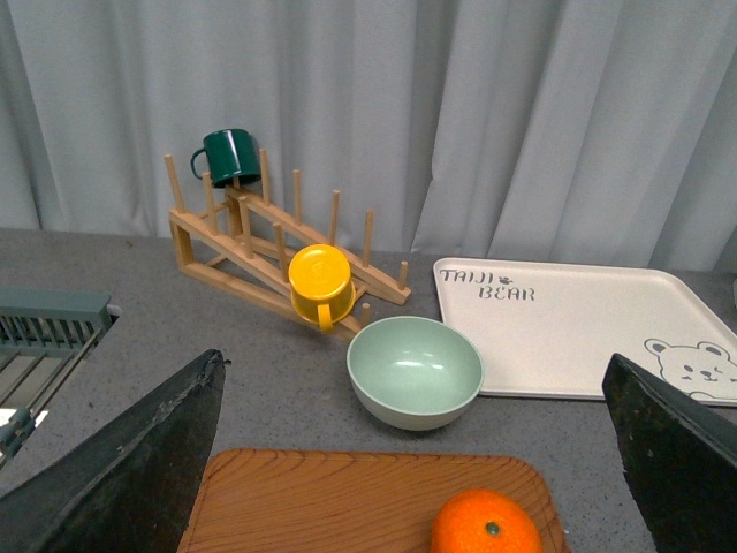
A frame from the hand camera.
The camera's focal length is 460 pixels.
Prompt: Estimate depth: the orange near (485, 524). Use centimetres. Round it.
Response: around 30cm

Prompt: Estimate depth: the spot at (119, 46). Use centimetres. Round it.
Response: around 62cm

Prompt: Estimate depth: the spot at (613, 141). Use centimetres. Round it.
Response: around 64cm

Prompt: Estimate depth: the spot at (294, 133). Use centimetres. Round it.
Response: around 67cm

